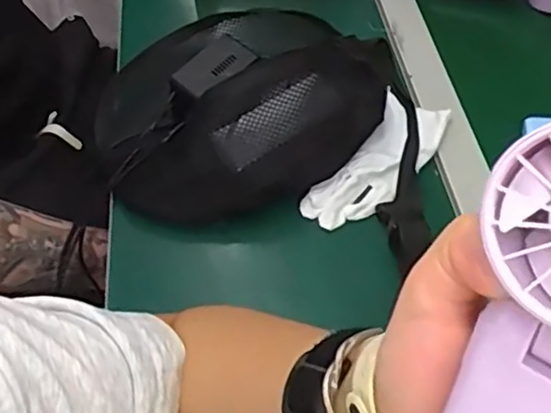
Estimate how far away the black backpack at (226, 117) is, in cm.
59.3
